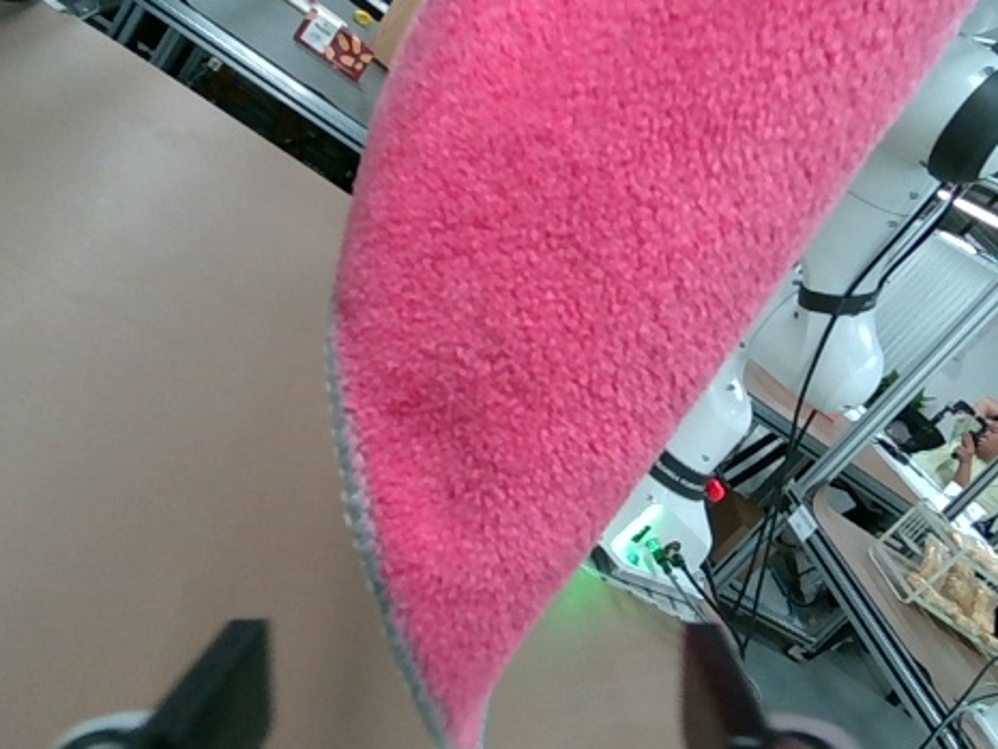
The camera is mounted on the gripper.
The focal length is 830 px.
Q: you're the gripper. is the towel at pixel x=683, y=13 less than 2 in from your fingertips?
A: no
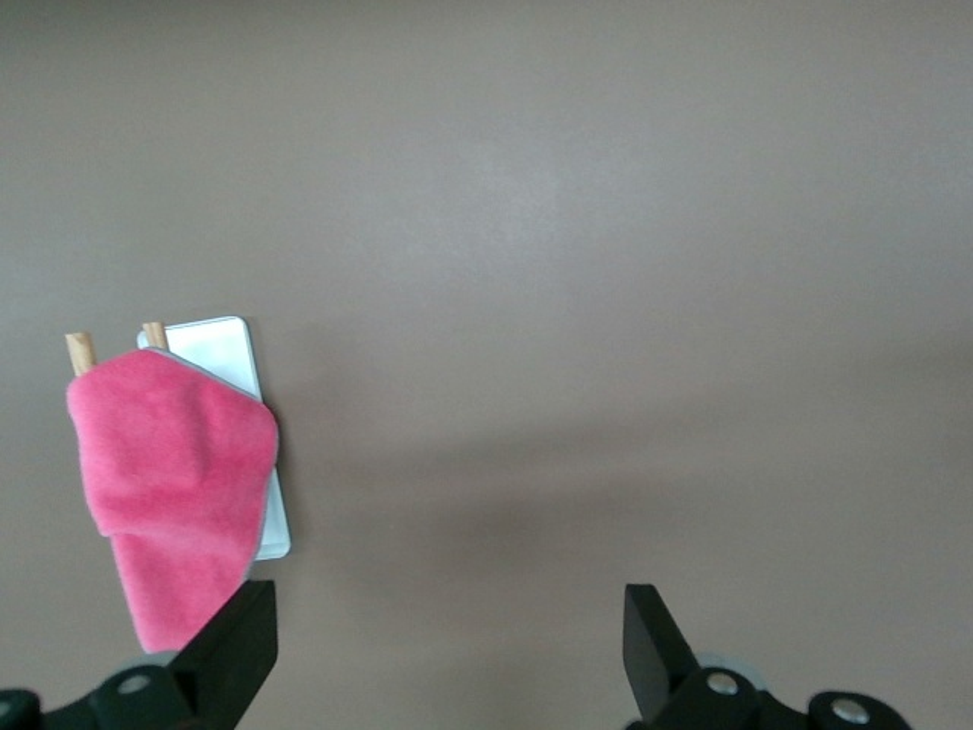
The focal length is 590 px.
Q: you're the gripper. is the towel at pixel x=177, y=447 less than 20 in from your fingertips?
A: yes
